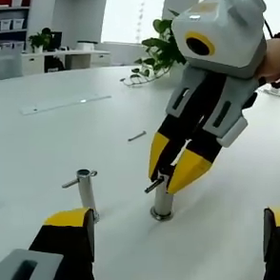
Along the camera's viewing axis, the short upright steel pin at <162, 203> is 205mm out.
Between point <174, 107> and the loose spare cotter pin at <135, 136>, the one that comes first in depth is point <174, 107>.
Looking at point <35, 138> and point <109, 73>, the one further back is point <109, 73>.
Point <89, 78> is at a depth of 901mm.
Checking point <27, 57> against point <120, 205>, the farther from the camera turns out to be point <27, 57>.
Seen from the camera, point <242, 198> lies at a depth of 245mm.
